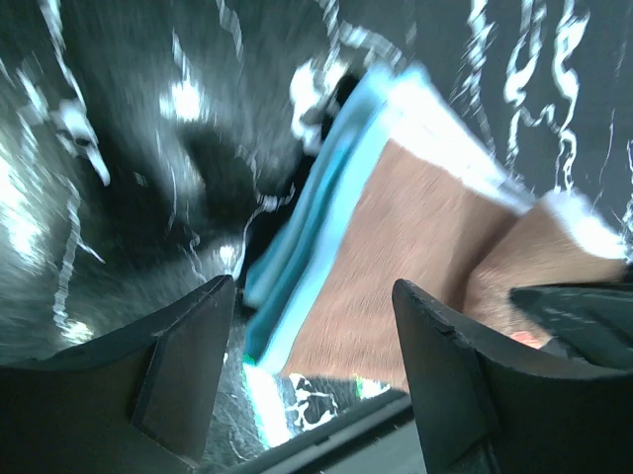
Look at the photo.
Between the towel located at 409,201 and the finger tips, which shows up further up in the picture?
the towel located at 409,201
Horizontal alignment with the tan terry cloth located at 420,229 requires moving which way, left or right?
right
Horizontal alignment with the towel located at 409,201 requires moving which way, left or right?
right
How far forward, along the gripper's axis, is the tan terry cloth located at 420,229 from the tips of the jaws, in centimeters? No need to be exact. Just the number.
5
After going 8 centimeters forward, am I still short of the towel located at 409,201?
no
